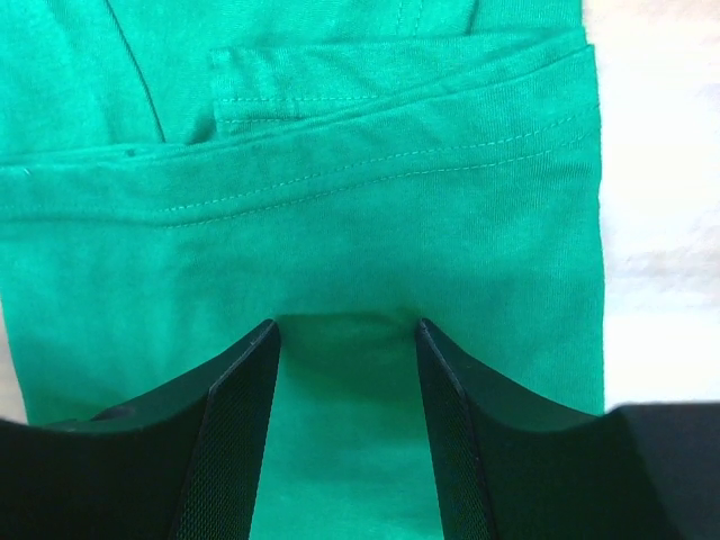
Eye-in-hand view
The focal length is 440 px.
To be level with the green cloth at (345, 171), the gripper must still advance 3.1 centimeters.
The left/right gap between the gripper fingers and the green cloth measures 0.1 centimeters to the right.
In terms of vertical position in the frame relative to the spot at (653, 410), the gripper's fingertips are further up.
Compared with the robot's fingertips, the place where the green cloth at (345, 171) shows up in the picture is higher.
